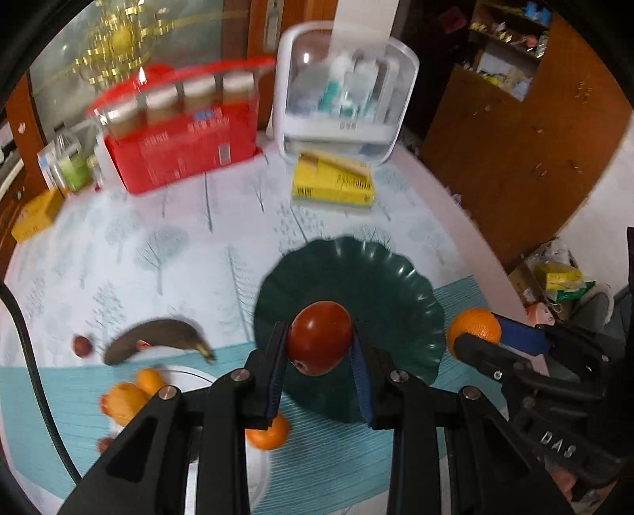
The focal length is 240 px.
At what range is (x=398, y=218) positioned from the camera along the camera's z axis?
41.4 cm

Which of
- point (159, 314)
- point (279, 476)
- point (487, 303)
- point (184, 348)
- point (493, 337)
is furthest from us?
point (487, 303)

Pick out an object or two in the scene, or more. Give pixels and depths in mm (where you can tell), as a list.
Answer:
- dark green scalloped plate [357,273]: 328 mm
- small red fruit [82,345]
- red tomato [319,337]: 98 mm
- orange [474,331]: 119 mm

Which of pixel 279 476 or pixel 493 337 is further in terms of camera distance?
pixel 279 476

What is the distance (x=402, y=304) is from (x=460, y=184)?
1814 millimetres

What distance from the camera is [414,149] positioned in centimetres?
200.1

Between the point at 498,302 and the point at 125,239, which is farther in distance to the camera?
the point at 498,302

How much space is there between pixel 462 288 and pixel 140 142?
0.581 meters

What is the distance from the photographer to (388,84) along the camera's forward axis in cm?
34.5

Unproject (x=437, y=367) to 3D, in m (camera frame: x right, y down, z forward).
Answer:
(0.146, 0.118, 0.249)

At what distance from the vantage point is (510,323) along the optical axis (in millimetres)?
121

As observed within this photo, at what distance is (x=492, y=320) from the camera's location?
12.1cm

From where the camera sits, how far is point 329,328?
0.327 feet

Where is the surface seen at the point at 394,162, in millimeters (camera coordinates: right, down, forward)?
(189, -255, 527)

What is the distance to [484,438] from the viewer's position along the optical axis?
4.3cm

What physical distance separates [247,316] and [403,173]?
45.4 centimetres

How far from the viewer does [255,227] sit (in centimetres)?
36.0

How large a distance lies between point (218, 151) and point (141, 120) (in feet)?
0.538
